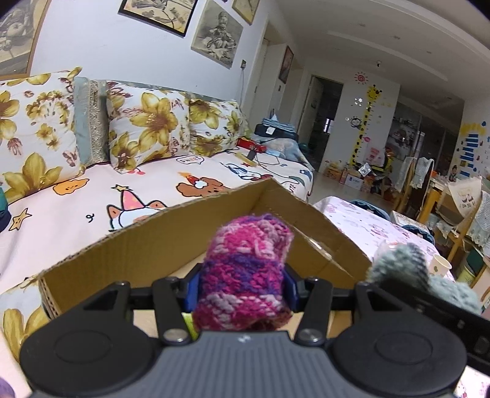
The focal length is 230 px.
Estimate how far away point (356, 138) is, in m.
3.31
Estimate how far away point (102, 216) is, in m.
0.49
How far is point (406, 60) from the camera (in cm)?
185.3
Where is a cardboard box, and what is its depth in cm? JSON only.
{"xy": [129, 245], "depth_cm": 13.2}
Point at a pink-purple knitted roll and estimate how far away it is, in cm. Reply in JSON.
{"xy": [245, 272], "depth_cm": 10.9}
